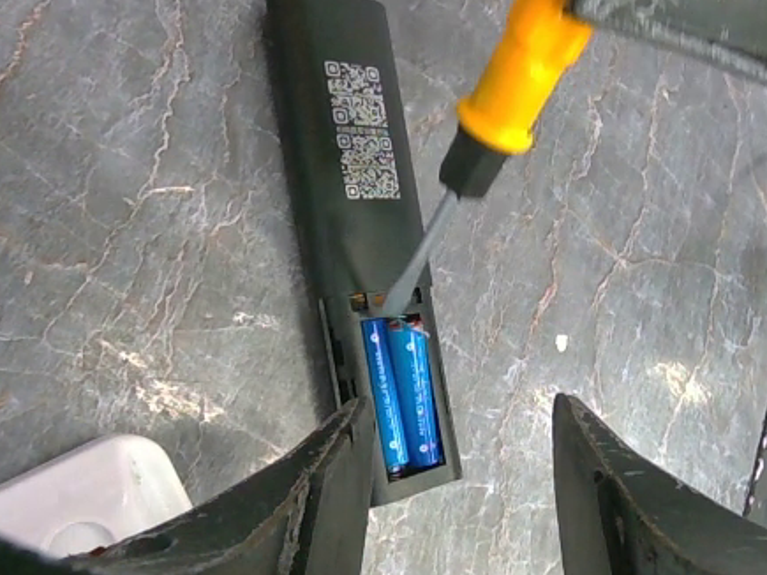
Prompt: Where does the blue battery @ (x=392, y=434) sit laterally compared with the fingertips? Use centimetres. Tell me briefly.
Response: Should be 2 cm left.

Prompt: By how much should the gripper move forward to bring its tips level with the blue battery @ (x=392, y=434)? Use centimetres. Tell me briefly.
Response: 2 cm.

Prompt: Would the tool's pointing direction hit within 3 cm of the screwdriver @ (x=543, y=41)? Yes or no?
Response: no

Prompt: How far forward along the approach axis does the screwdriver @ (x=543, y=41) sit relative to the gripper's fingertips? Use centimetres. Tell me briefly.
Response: Roughly 5 cm ahead of the tips.

